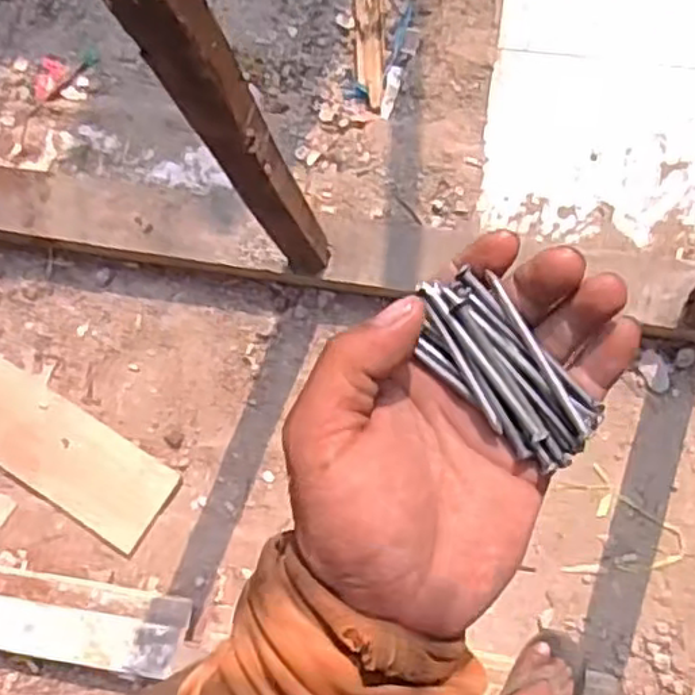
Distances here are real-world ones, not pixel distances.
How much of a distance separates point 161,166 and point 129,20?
0.830 m

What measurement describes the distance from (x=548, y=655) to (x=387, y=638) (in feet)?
3.384

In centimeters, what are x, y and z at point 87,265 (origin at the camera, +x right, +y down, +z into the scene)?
(-46.1, -14.4, 149.1)

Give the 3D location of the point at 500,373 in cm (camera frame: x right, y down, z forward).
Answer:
(5.4, 0.9, 27.9)

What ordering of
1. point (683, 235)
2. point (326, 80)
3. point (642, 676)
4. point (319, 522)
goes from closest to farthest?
point (319, 522) < point (642, 676) < point (683, 235) < point (326, 80)

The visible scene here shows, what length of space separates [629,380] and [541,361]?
1.128m

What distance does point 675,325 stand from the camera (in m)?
1.261

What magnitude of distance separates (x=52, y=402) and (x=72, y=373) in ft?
0.199

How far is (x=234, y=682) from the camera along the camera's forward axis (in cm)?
26.3

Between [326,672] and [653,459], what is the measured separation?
117.6cm

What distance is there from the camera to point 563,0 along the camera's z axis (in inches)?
59.75

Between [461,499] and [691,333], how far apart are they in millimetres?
1141

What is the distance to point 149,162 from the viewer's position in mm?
1543

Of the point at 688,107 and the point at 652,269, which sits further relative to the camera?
the point at 688,107

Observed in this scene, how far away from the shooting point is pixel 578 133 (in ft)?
4.712

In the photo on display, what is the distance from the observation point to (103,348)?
1.481 meters

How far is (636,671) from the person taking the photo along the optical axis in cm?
120.8

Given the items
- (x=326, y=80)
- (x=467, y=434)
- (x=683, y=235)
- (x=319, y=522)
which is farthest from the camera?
(x=326, y=80)

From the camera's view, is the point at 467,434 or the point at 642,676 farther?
the point at 642,676

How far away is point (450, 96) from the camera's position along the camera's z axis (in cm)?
149.8

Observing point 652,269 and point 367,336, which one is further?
point 652,269

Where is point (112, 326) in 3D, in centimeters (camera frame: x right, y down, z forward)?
(-41.4, -3.5, 148.0)

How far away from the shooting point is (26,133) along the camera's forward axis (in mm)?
1608
